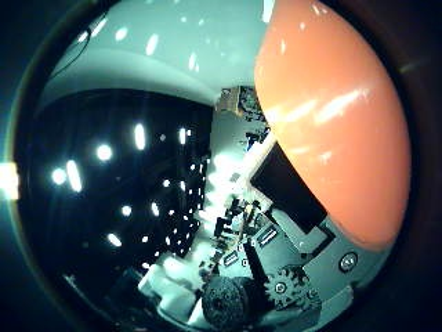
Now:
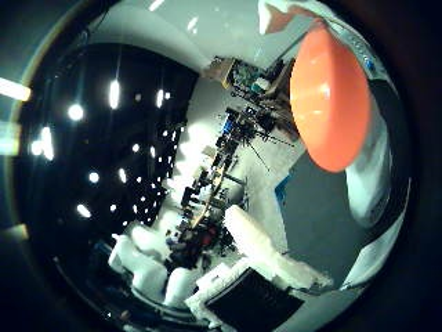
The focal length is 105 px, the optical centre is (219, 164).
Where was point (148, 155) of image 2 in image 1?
[179, 189]
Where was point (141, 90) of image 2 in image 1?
[164, 131]
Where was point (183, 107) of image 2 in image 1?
[205, 140]
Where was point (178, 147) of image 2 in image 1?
[207, 178]
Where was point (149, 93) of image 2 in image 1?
[172, 132]
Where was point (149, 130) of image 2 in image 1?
[178, 166]
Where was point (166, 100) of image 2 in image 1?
[189, 136]
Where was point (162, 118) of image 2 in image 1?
[188, 153]
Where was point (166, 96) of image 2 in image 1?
[188, 132]
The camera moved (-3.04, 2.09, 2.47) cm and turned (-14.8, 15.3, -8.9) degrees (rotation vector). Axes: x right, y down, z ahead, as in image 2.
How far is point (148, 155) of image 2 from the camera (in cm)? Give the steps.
In image 1: (179, 189)
Lens distortion: too large to triangulate
Depth by eye ≈ 434.5 cm
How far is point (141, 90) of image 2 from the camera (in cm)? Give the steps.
In image 1: (164, 131)
Lens distortion: too large to triangulate
Depth by eye ≈ 240.9 cm
